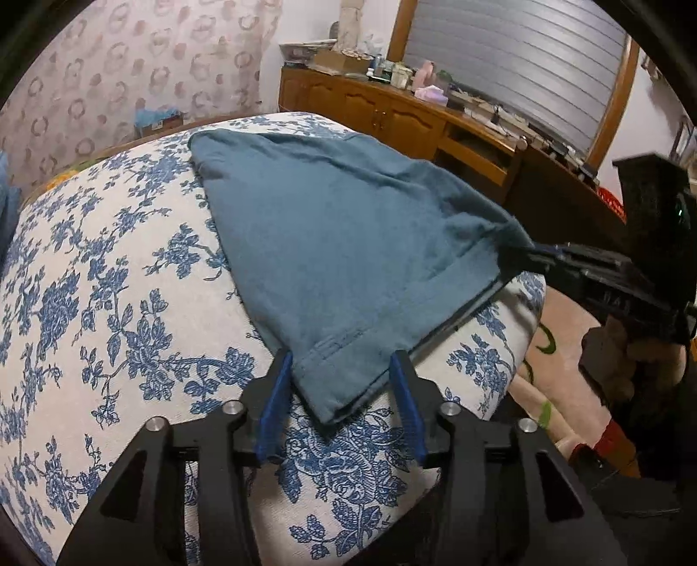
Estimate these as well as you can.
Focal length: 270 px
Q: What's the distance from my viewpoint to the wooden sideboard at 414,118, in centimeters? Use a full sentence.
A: The camera sees the wooden sideboard at 414,118 at a depth of 111.7 cm.
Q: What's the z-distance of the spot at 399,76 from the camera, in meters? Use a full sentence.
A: Along the camera's viewing axis, the spot at 399,76 is 1.270 m out.
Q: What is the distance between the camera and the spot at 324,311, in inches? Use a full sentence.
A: Seen from the camera, the spot at 324,311 lies at a depth of 5.8 in.
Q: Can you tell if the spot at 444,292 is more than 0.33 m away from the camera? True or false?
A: False.
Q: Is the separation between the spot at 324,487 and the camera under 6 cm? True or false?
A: False.
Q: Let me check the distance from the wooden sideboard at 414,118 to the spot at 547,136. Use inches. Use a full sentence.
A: Between the wooden sideboard at 414,118 and the spot at 547,136, the distance is 29.3 in.
